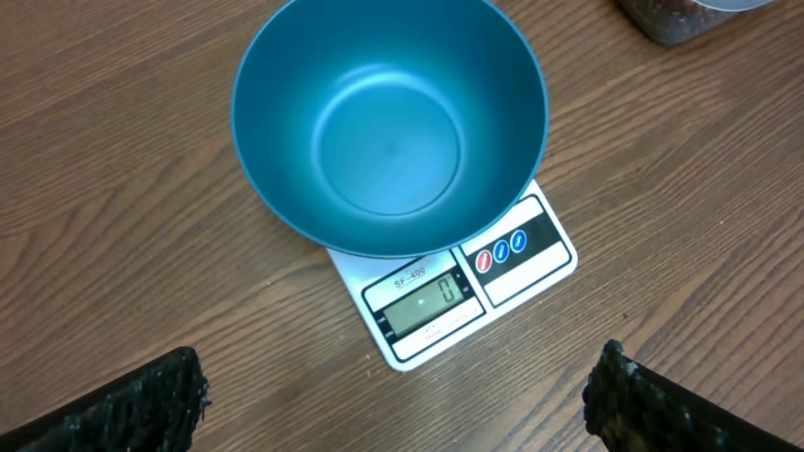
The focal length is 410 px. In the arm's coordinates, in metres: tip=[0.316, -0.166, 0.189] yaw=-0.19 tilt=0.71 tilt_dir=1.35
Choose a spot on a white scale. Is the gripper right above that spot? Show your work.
White scale: at (431, 296)
Spot straight below the gripper: (392, 347)
Offset right in the image ≈ 0.025 m
Offset up in the image ≈ 0.033 m
Image right, in the arm's axes = (cos(yaw), sin(yaw)) = (cos(-0.19), sin(-0.19)) = (0.982, -0.189)
Image up, in the arm's axes = (-sin(yaw), cos(yaw)) = (0.189, 0.982)
Move = offset right * image right + offset up * image up = 0.025 * (0.982, -0.189) + 0.033 * (0.189, 0.982) = (0.031, 0.028) m
Goal = tip + move = (0.316, -0.166) + (0.031, 0.028) = (0.347, -0.138) m
Length of the move = sqrt(0.031^2 + 0.028^2) = 0.042 m
Lined up (within 0.02 m)? 0.042 >= 0.02, so no
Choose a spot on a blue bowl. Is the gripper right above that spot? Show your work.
Blue bowl: at (392, 112)
Spot straight below the gripper: (392, 347)
Offset right in the image ≈ -0.004 m
Offset up in the image ≈ 0.161 m
Image right, in the arm's axes = (cos(yaw), sin(yaw)) = (cos(-0.19), sin(-0.19)) = (0.982, -0.189)
Image up, in the arm's axes = (-sin(yaw), cos(yaw)) = (0.189, 0.982)
Move = offset right * image right + offset up * image up = -0.004 * (0.982, -0.189) + 0.161 * (0.189, 0.982) = (0.027, 0.159) m
Goal = tip + move = (0.316, -0.166) + (0.027, 0.159) = (0.343, -0.007) m
Length of the move = sqrt(0.027^2 + 0.159^2) = 0.161 m
Lined up (within 0.02 m)? 0.161 >= 0.02, so no
